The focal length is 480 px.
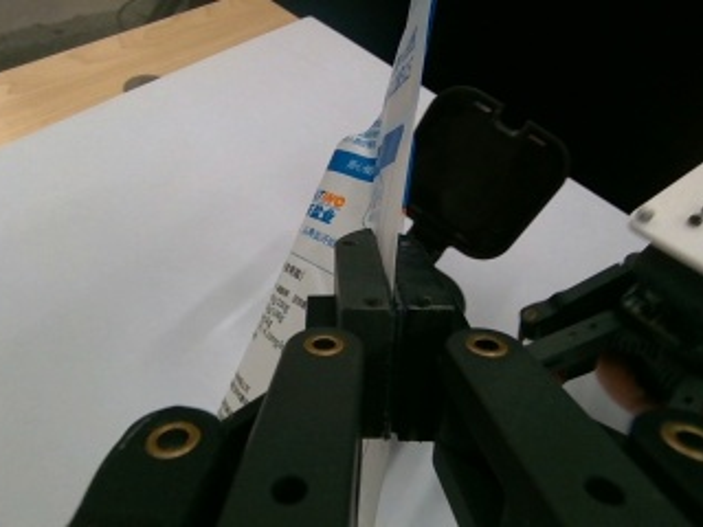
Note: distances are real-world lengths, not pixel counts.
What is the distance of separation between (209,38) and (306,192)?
24.8 cm

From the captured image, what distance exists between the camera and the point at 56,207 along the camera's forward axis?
297mm

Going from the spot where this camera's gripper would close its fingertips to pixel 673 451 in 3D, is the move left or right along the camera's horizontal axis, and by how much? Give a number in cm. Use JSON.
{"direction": "right", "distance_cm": 3.4}

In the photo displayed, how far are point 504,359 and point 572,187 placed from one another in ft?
1.622

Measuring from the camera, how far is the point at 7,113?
355 mm

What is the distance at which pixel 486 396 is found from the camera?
0.064m

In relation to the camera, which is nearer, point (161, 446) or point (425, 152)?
point (161, 446)

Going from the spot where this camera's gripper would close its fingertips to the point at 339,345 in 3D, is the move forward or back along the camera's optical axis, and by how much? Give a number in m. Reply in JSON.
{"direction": "back", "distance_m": 0.037}

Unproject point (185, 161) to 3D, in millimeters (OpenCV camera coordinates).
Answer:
(-127, -78, 357)

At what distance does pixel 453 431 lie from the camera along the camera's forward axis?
79 millimetres

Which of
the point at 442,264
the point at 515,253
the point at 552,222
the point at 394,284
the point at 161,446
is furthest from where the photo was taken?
the point at 552,222

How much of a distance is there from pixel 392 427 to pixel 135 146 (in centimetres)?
33.4

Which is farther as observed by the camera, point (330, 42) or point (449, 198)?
point (330, 42)

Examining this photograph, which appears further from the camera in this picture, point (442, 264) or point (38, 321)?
point (442, 264)

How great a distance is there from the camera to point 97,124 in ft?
1.153

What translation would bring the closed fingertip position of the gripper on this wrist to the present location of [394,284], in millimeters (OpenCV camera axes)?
(4, 2, -21)

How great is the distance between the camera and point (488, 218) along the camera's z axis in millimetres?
247

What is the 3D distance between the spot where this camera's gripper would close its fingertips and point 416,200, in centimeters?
15.2

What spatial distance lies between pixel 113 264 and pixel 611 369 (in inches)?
10.99

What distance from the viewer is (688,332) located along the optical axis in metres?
0.196

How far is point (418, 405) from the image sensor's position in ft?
0.281

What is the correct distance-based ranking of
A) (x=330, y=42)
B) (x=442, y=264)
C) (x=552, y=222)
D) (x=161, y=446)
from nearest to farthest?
(x=161, y=446), (x=442, y=264), (x=552, y=222), (x=330, y=42)

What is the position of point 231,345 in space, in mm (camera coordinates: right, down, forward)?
(-71, 49, 280)

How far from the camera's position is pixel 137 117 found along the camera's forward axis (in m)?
0.368

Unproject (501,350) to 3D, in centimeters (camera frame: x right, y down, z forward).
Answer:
(2.3, 1.3, 7.5)

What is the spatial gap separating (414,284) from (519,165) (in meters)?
0.164
